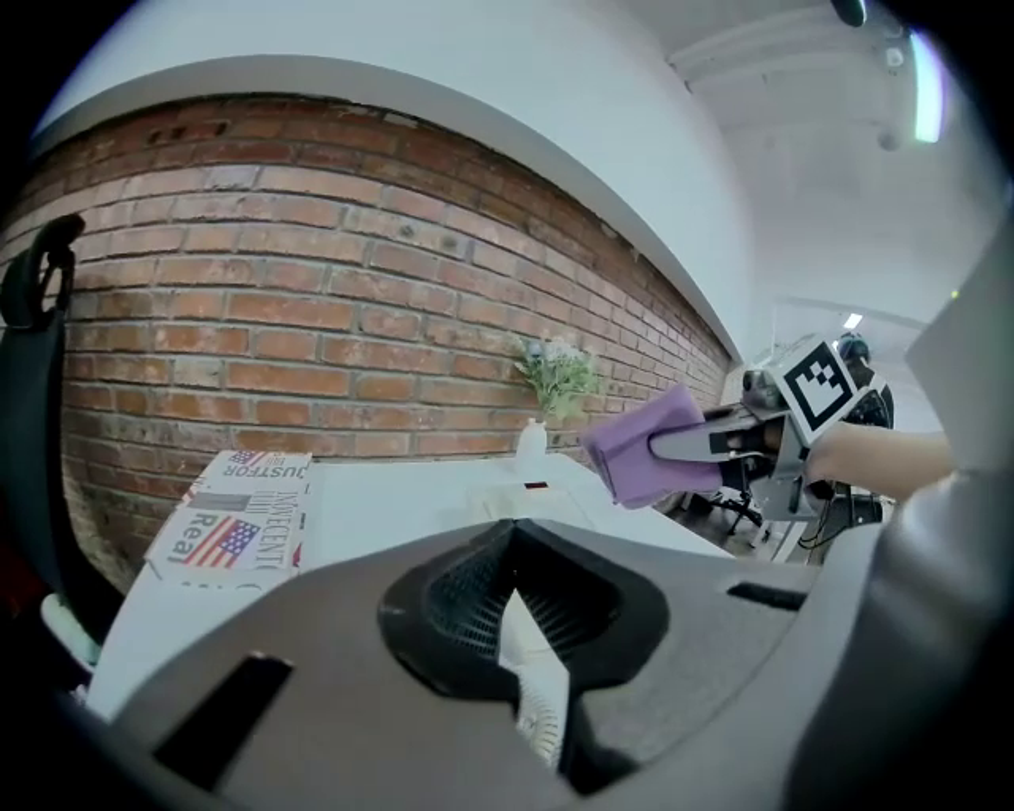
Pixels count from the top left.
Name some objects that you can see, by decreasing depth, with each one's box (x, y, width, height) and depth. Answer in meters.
- white flower vase: [515, 418, 32, 60], 0.502 m
- green flower bouquet: [515, 337, 85, 81], 0.496 m

